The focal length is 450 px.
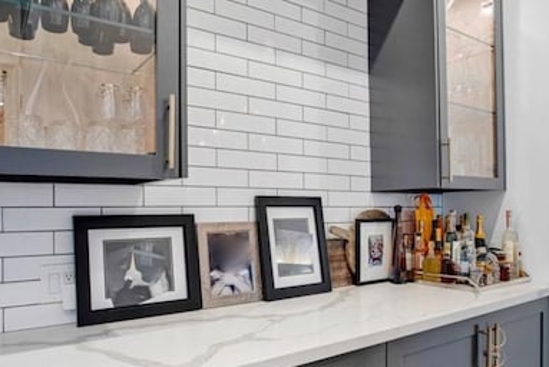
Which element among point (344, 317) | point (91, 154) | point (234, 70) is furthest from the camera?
point (234, 70)

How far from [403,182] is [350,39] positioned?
726 mm

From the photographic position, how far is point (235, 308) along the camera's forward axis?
158 cm

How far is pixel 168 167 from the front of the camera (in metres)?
1.21

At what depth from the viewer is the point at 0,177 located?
1.15 metres

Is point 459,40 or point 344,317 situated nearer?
point 344,317

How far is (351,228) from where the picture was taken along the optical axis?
211 centimetres

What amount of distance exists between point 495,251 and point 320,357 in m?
1.43

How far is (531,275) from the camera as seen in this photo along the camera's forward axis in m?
2.20

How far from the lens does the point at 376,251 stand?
214 cm

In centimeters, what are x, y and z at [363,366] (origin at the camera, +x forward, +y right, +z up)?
(127, 25, -52)

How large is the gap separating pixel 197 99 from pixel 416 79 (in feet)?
3.27

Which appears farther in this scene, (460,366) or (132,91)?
(460,366)

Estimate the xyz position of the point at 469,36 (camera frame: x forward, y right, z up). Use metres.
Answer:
(2.21, 0.91, 0.68)

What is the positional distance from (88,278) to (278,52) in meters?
1.18

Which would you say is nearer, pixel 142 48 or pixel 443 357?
pixel 142 48

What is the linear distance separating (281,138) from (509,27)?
52.9 inches

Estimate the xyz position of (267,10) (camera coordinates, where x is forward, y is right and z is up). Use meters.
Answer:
(1.91, -0.03, 0.70)

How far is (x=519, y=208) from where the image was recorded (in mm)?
2272

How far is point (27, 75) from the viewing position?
1.09m

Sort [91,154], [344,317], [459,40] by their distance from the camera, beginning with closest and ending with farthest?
[91,154]
[344,317]
[459,40]

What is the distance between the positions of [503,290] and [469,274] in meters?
0.15

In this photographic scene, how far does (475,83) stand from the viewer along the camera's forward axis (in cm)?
222
